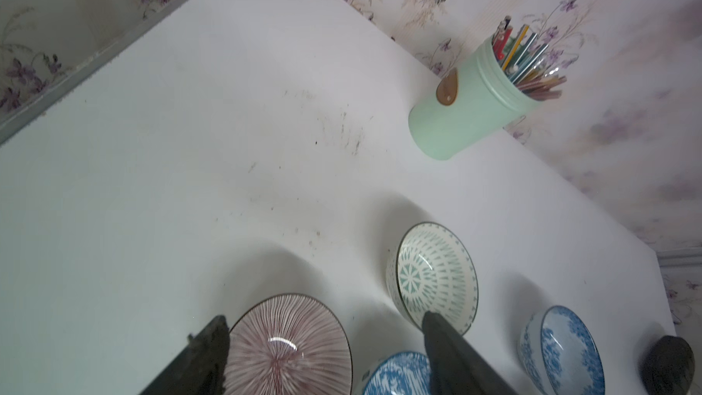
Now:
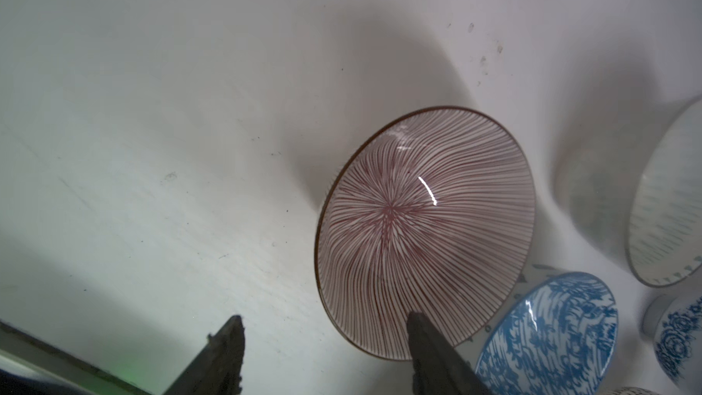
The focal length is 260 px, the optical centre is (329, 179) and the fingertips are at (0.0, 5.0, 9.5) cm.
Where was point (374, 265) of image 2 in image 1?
out of view
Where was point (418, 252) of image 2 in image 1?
[303, 386]
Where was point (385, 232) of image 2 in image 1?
[277, 381]
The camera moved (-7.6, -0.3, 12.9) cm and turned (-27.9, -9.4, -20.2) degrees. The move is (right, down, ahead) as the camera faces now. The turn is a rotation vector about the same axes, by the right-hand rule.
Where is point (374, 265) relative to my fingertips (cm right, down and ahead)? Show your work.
In image 1: out of view, so can't triangulate
Estimated depth ~ 16.4 cm
Right of the camera ~ 2.9 cm
Down from the camera ~ 5.1 cm
Offset = (right, down, depth) - fingertips = (2.9, 5.1, 16.4) - (0.0, 5.0, 9.5) = (2.9, 0.1, 6.9) cm
Between the fingers? no
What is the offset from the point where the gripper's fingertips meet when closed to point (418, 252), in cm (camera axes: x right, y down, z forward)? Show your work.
In image 1: (303, 386)
Lens distortion: small
Without the rotation = (303, 386) rotated by (27.9, 9.4, 20.2) degrees = (311, 218)
Disparity in x = 311 - 418 = -107 px
Pixels from centre = 311 - 329 = -18 px
Depth = (focal length * move right - pixels from centre * move ahead) / disparity = (260 * (-7.6) - (-18) * 12.9) / (-107) = (-1976 - (-232.2)) / (-107) = -1743.8 / (-107) = 16.3 cm
Right of the camera ~ 5.6 cm
Down from the camera ~ 4.3 cm
Offset = (right, down, depth) - fingertips = (5.6, 4.3, 16.3) - (0.0, 5.0, 9.5) = (5.6, -0.7, 6.8) cm
Between the fingers? no
